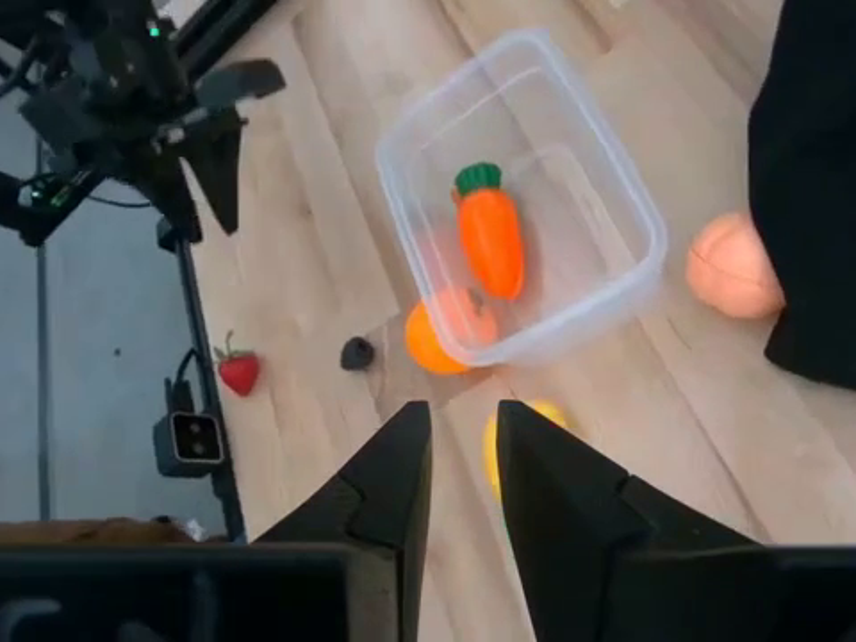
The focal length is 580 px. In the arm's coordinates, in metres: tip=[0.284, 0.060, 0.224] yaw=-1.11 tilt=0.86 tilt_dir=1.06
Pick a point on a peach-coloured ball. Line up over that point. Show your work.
Peach-coloured ball: at (732, 277)
Spot straight below the gripper: (687, 480)
Gap right in the image ≈ 0.039 m
Gap up in the image ≈ 0.090 m
Image right, in the arm's axes = (cos(yaw), sin(yaw)) = (cos(-1.11), sin(-1.11)) = (0.445, -0.896)
Image up, in the arm's axes = (-sin(yaw), cos(yaw)) = (0.896, 0.445)
Move = gap right * image right + gap up * image up = 0.039 * (0.445, -0.896) + 0.090 * (0.896, 0.445) = (0.098, 0.005) m
Target = tip + move = (0.284, 0.060) + (0.098, 0.005) = (0.382, 0.065) m
Distance to move = sqrt(0.098^2 + 0.005^2) = 0.098 m
Lined up before the move (within 0.02 m)? 0.098 >= 0.02, so no
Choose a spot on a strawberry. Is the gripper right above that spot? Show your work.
Strawberry: at (239, 364)
Spot straight below the gripper: (687, 480)
Gap right in the image ≈ -0.327 m
Gap up in the image ≈ 0.101 m
Image right, in the arm's axes = (cos(yaw), sin(yaw)) = (cos(-1.11), sin(-1.11)) = (0.445, -0.896)
Image up, in the arm's axes = (-sin(yaw), cos(yaw)) = (0.896, 0.445)
Move = gap right * image right + gap up * image up = -0.327 * (0.445, -0.896) + 0.101 * (0.896, 0.445) = (-0.055, 0.338) m
Target = tip + move = (0.284, 0.060) + (-0.055, 0.338) = (0.229, 0.398) m
Distance to move = sqrt((-0.055)^2 + 0.338^2) = 0.342 m
Lined up (within 0.02 m)? 0.342 >= 0.02, so no
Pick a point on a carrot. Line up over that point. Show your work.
Carrot: at (489, 241)
Spot straight below the gripper: (687, 480)
Gap right in the image ≈ -0.090 m
Gap up in the image ≈ 0.145 m
Image right, in the arm's axes = (cos(yaw), sin(yaw)) = (cos(-1.11), sin(-1.11)) = (0.445, -0.896)
Image up, in the arm's axes = (-sin(yaw), cos(yaw)) = (0.896, 0.445)
Move = gap right * image right + gap up * image up = -0.090 * (0.445, -0.896) + 0.145 * (0.896, 0.445) = (0.090, 0.145) m
Target = tip + move = (0.284, 0.060) + (0.090, 0.145) = (0.374, 0.205) m
Distance to move = sqrt(0.090^2 + 0.145^2) = 0.171 m
Lined up before the move (within 0.02 m)? 0.171 >= 0.02, so no
